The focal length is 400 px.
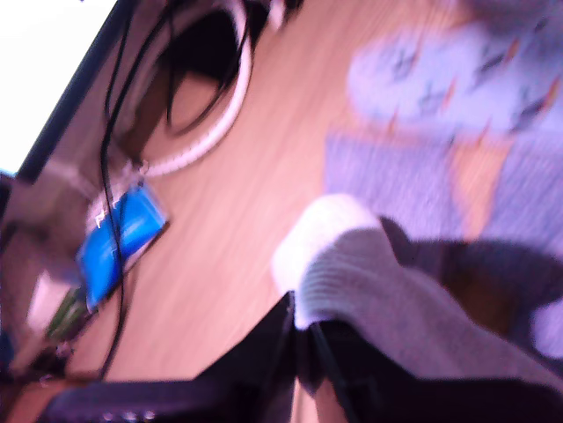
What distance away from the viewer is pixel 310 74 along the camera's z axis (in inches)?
14.74

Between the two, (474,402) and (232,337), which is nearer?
(474,402)

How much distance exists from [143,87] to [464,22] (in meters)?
0.382

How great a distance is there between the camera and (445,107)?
0.955ft

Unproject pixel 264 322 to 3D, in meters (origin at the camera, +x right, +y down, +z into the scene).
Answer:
(-0.006, 0.029, 0.107)

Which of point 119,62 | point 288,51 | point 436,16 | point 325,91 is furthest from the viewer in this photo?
point 119,62

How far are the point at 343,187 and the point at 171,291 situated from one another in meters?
0.204

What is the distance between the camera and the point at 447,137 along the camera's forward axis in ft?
0.931

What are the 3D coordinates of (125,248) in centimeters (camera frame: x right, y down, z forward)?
(-16.4, 3.2, 40.4)

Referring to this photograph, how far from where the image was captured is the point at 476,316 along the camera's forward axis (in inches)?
9.42

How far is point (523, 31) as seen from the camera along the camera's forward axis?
27.2 cm

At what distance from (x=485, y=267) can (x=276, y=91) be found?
0.254m

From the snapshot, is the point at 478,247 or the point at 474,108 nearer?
the point at 478,247

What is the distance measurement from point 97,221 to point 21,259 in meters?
0.081

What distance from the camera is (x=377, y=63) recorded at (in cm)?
33.5

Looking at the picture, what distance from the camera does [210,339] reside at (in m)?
0.342

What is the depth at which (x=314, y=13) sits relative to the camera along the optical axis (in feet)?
1.294

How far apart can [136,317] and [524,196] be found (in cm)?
35.0

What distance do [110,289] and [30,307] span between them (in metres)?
0.072

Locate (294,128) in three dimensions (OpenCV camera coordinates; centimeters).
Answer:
(0.6, -8.1, 36.5)

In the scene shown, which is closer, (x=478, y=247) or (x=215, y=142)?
(x=478, y=247)

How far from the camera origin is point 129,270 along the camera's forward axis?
42.5cm

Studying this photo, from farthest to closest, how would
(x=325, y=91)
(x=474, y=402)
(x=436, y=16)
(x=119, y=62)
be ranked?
(x=119, y=62)
(x=325, y=91)
(x=436, y=16)
(x=474, y=402)
